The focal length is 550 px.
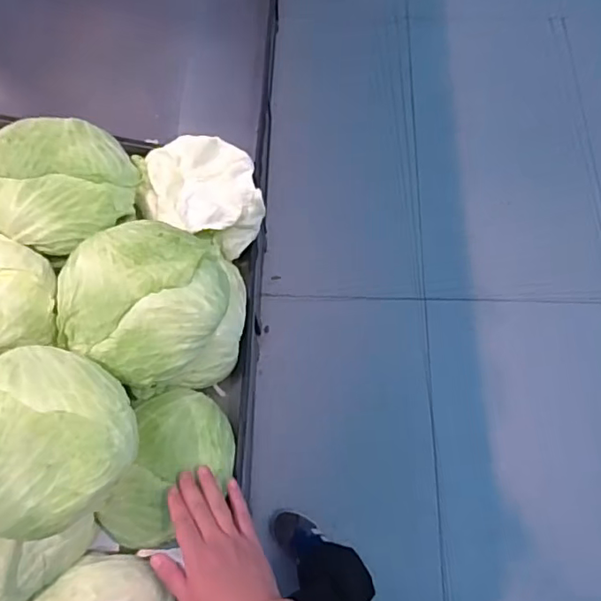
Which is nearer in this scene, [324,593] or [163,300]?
[163,300]

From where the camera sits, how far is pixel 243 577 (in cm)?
55.2

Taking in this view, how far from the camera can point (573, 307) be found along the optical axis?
1553 millimetres

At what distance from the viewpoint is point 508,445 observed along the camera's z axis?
1558 mm

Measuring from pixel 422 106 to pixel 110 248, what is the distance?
59.65 inches

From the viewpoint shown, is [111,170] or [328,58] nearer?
[111,170]

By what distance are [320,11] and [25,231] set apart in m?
1.69

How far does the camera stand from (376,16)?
78.84 inches

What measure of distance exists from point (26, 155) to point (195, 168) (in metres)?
0.21

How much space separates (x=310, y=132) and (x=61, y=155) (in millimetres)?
1419

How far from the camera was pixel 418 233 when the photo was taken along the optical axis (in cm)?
173.9

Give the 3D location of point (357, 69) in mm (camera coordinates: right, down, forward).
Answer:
(207, -837, 1981)

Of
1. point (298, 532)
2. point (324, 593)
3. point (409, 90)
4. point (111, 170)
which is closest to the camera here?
point (111, 170)

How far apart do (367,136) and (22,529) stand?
1700mm

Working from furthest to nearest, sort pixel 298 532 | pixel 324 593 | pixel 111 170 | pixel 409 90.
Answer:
pixel 409 90 > pixel 298 532 > pixel 324 593 > pixel 111 170

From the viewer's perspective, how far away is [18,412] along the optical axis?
55.8cm

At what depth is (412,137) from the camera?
6.097 feet

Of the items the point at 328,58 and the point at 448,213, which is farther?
the point at 328,58

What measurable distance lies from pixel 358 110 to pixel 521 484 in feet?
4.39

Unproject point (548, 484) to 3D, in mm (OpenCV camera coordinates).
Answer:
(677, 503, 1492)

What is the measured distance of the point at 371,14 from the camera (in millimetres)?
2002

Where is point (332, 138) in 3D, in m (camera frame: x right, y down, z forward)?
(0.117, -0.589, 1.986)

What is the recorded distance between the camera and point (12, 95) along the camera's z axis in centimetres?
92.3
